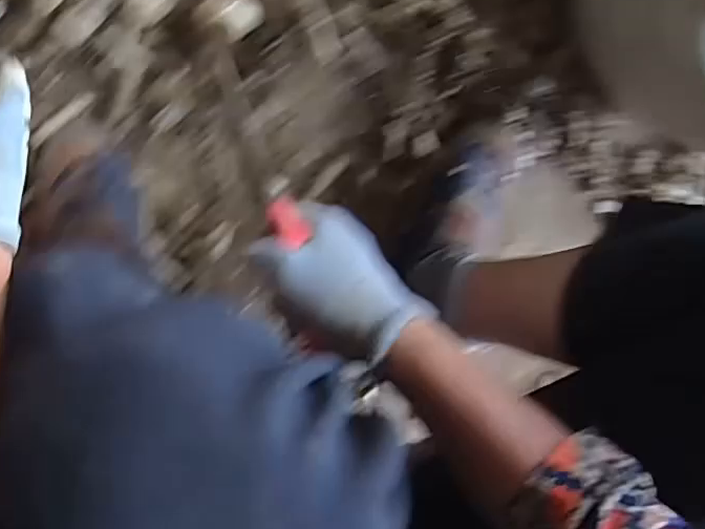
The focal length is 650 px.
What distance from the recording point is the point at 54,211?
0.51 m

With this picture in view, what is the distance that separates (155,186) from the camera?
1.794 feet

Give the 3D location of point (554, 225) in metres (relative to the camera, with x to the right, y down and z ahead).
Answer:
(0.219, -0.045, 0.665)

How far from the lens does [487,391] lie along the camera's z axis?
357mm

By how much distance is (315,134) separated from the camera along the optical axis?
574mm

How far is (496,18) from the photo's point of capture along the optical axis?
21.55 inches

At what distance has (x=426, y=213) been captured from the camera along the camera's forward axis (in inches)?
22.85

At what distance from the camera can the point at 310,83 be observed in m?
0.56

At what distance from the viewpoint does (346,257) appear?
1.267 feet

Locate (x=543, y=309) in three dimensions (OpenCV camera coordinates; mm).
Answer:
(147, 29, 473)

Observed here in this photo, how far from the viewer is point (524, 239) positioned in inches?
25.92
